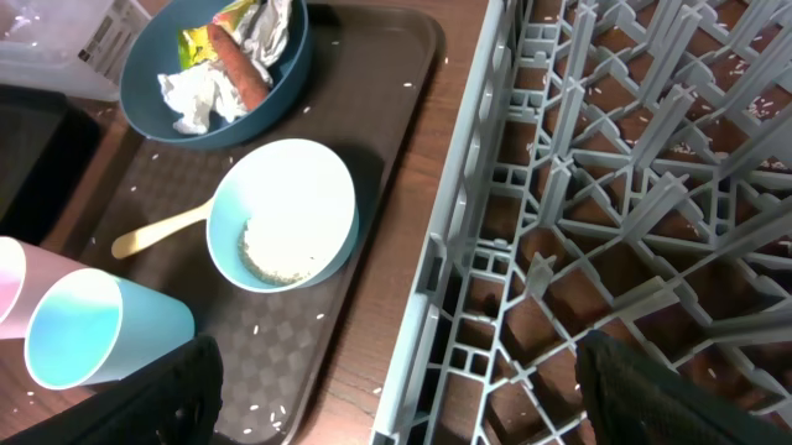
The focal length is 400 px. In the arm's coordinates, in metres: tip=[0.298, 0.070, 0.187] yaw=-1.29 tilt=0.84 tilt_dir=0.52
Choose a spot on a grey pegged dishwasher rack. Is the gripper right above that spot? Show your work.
Grey pegged dishwasher rack: at (708, 184)
Where the gripper would land: (464, 377)
Gap right in the image ≈ 0.164 m
Gap up in the image ≈ 0.118 m
Image right, in the arm's axes = (cos(yaw), sin(yaw)) = (cos(-1.29), sin(-1.29)) = (0.277, -0.961)
Image up, in the arm's axes = (-sin(yaw), cos(yaw)) = (0.961, 0.277)
Move = gap right · image right + gap up · image up = 0.164 · (0.277, -0.961) + 0.118 · (0.961, 0.277) = (0.159, -0.125) m
Goal = tip + move = (0.298, 0.070) + (0.159, -0.125) = (0.457, -0.055) m
Length of the move = √(0.159² + (-0.125)²) = 0.202 m
Lined up (within 0.02 m)? 0.202 ≥ 0.02, so no
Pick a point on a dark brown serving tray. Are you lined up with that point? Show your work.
Dark brown serving tray: at (270, 328)
Where the gripper would land: (464, 377)
Gap right in the image ≈ -0.150 m
Gap up in the image ≈ 0.036 m
Image right, in the arm's axes = (cos(yaw), sin(yaw)) = (cos(-1.29), sin(-1.29)) = (0.277, -0.961)
Image up, in the arm's axes = (-sin(yaw), cos(yaw)) = (0.961, 0.277)
Move = gap right · image right + gap up · image up = -0.150 · (0.277, -0.961) + 0.036 · (0.961, 0.277) = (-0.007, 0.154) m
Goal = tip + move = (0.298, 0.070) + (-0.007, 0.154) = (0.291, 0.224) m
Length of the move = √((-0.007)² + 0.154²) = 0.154 m
Lined up (within 0.02 m)? 0.154 ≥ 0.02, so no
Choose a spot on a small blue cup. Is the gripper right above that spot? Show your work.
Small blue cup: at (97, 319)
Where the gripper would land: (464, 377)
Gap right in the image ≈ -0.280 m
Gap up in the image ≈ 0.039 m
Image right, in the arm's axes = (cos(yaw), sin(yaw)) = (cos(-1.29), sin(-1.29)) = (0.277, -0.961)
Image up, in the arm's axes = (-sin(yaw), cos(yaw)) = (0.961, 0.277)
Move = gap right · image right + gap up · image up = -0.280 · (0.277, -0.961) + 0.039 · (0.961, 0.277) = (-0.040, 0.280) m
Goal = tip + move = (0.298, 0.070) + (-0.040, 0.280) = (0.258, 0.350) m
Length of the move = √((-0.040)² + 0.280²) = 0.283 m
Lined up (within 0.02 m)? 0.283 ≥ 0.02, so no
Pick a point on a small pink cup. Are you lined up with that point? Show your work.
Small pink cup: at (34, 267)
Where the gripper would land: (464, 377)
Gap right in the image ≈ -0.309 m
Gap up in the image ≈ 0.072 m
Image right, in the arm's axes = (cos(yaw), sin(yaw)) = (cos(-1.29), sin(-1.29)) = (0.277, -0.961)
Image up, in the arm's axes = (-sin(yaw), cos(yaw)) = (0.961, 0.277)
Move = gap right · image right + gap up · image up = -0.309 · (0.277, -0.961) + 0.072 · (0.961, 0.277) = (-0.016, 0.317) m
Goal = tip + move = (0.298, 0.070) + (-0.016, 0.317) = (0.282, 0.387) m
Length of the move = √((-0.016)² + 0.317²) = 0.317 m
Lined up (within 0.02 m)? 0.317 ≥ 0.02, so no
